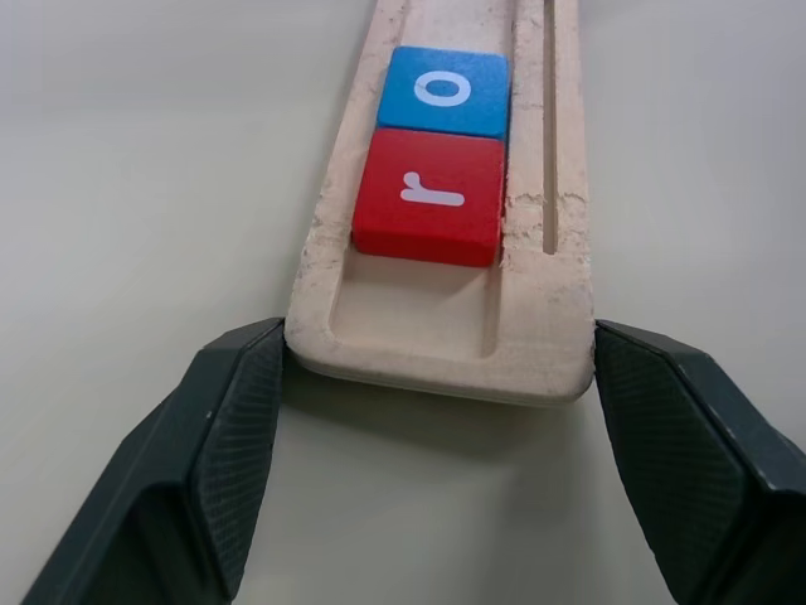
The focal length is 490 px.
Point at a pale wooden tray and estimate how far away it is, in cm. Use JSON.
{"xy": [501, 333], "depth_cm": 9.2}
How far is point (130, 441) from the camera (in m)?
0.062
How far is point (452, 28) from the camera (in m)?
0.143
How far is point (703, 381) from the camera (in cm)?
6.8
